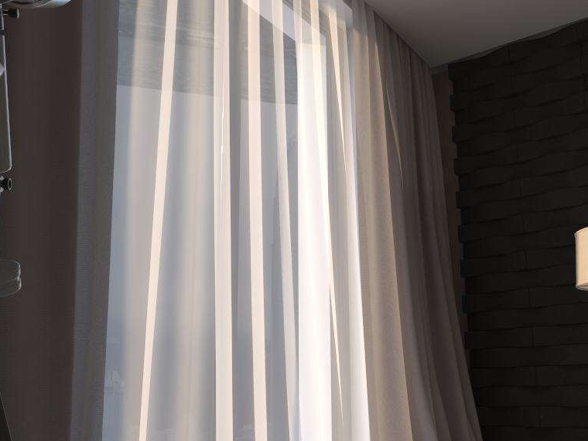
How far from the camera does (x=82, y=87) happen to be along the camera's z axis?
5.82ft

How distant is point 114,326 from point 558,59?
2782 mm

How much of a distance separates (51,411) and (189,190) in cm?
84

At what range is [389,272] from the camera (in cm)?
314

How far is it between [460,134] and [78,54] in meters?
2.64

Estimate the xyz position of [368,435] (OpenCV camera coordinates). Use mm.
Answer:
(326, 940, 2967)

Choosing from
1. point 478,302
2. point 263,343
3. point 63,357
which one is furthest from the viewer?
point 478,302

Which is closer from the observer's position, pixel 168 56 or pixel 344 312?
pixel 168 56

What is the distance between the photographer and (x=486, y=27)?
359 cm

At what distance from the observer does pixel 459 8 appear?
3.41 metres

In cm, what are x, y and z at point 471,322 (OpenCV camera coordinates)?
(98, 56, 368)

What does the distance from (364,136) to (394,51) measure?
715 millimetres

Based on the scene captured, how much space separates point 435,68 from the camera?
13.7ft

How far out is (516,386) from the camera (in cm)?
344

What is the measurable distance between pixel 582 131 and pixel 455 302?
1133 mm

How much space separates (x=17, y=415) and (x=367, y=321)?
6.05ft

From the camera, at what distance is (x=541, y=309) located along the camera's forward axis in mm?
3417

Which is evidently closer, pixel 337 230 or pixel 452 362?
pixel 337 230

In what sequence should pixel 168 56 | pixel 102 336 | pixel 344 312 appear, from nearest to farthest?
1. pixel 102 336
2. pixel 168 56
3. pixel 344 312

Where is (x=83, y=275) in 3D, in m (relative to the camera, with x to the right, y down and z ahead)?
(-0.48, 0.13, 1.66)

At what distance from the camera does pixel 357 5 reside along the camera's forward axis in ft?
11.1

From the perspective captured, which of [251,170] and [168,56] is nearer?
[168,56]

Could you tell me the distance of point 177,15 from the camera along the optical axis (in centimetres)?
227
